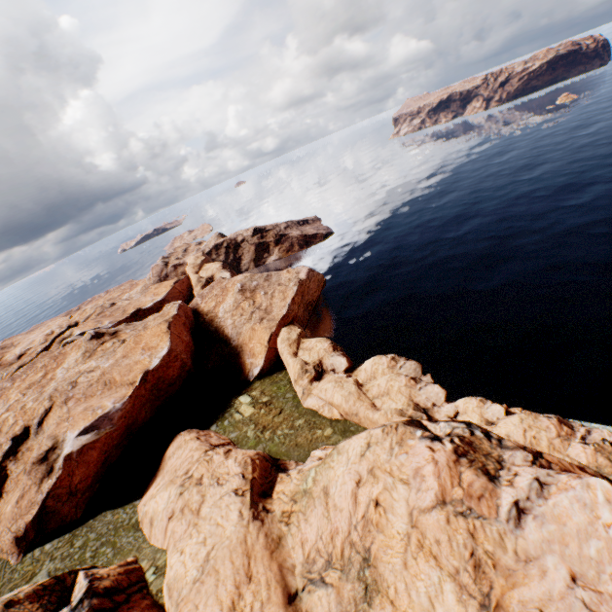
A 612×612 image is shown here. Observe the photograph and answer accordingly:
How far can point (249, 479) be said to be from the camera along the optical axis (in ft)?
80.2

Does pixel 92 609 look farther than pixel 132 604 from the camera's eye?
No

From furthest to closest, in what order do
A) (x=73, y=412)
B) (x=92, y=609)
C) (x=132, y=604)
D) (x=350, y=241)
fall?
(x=350, y=241), (x=73, y=412), (x=132, y=604), (x=92, y=609)

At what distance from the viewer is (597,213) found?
50031mm

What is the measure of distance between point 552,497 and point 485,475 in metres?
3.09

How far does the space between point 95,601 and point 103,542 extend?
999 cm

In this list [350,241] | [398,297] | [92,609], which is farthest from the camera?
[350,241]

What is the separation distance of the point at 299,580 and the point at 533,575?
12.5 m

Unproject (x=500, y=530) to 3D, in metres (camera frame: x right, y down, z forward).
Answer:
(10.22, 11.83, 16.48)

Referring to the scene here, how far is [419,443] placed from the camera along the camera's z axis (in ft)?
66.3

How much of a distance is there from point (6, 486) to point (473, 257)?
6762 centimetres

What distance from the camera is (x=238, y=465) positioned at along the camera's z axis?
83.5ft

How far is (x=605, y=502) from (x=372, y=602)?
510 inches

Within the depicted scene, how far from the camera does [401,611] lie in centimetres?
1573

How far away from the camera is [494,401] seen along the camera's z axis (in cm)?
3067

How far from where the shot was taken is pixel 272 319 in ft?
157

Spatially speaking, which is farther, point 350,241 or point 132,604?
point 350,241

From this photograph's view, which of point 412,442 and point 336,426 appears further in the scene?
point 336,426

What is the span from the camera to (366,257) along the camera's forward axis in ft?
222

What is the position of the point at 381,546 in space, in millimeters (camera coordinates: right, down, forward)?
(4289, 13627, 17719)

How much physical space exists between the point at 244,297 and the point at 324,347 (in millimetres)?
22334

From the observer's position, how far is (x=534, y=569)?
50.2ft

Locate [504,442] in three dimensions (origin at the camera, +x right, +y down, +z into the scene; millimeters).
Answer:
(13066, 8989, 20621)
